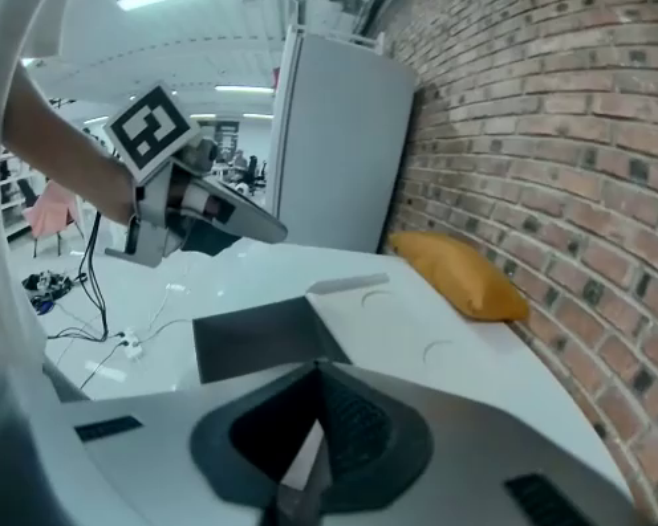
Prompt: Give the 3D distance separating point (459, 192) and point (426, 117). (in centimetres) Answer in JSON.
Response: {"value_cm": 42.9}

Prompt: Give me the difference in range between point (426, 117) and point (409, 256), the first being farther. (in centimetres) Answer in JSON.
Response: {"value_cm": 14.5}

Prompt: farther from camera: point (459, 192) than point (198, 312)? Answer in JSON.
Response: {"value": true}

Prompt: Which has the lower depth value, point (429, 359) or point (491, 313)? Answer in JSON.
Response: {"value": "point (429, 359)"}

